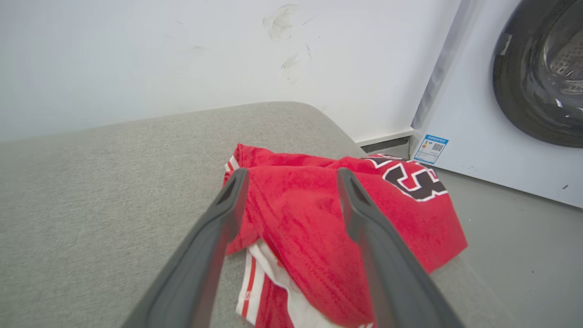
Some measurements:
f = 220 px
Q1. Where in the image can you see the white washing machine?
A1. (469, 127)

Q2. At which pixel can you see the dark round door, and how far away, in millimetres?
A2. (538, 69), 483 millimetres

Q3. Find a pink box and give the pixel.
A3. This photo doesn't show any pink box.

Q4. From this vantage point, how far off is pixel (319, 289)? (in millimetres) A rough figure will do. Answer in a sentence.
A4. The camera is 137 millimetres from pixel (319, 289).

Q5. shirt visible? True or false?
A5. True.

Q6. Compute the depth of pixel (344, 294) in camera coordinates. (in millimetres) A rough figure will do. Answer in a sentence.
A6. I'd estimate 135 millimetres.

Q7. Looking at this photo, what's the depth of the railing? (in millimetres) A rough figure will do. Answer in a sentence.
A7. I'd need a view that shows the railing, and this one doesn't.

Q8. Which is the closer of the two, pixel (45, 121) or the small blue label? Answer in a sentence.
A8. Pixel (45, 121) is nearer the lens.

